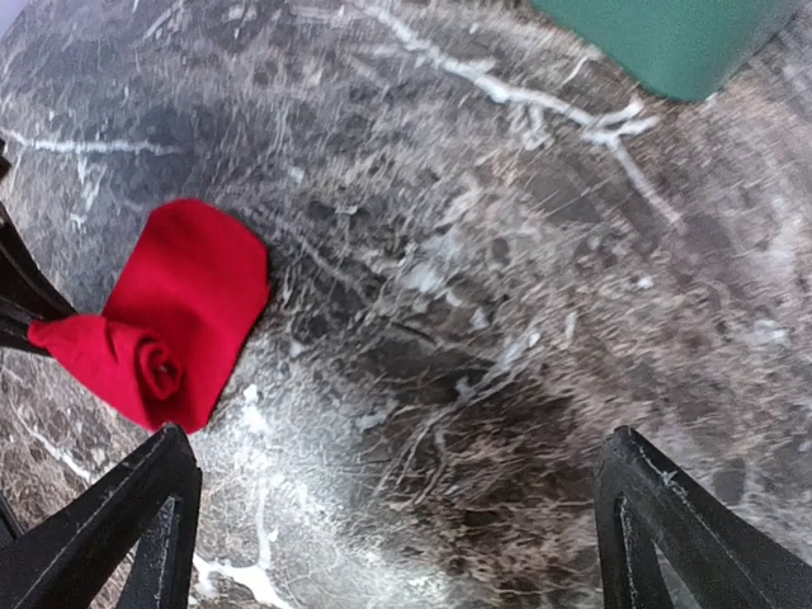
Which way must the sock move to be centred horizontally in the photo, right or left?
A) right
B) left
A
Which side of the image would the sock move toward on its way to the green divided tray at (680, 47), the left or the right?
A) right
B) left
A
Which way in the image, up or down, should the robot move the sock to put it at the green divided tray at (680, 47)?
A) down
B) up
B
